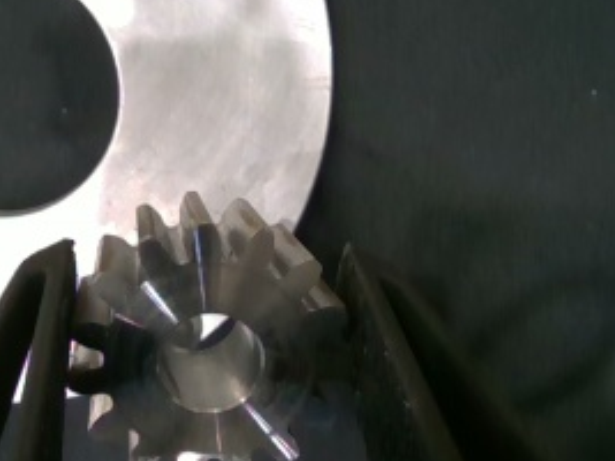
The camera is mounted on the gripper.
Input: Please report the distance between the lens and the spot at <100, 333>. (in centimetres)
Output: 10.4 centimetres.
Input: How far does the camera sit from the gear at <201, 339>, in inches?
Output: 4.3 inches.
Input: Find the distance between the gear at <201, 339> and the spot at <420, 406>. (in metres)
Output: 0.034 metres.
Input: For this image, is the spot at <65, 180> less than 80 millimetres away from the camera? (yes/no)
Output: No.
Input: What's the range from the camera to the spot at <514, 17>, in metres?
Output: 0.170 metres.
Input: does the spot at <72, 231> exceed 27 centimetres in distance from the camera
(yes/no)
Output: No.
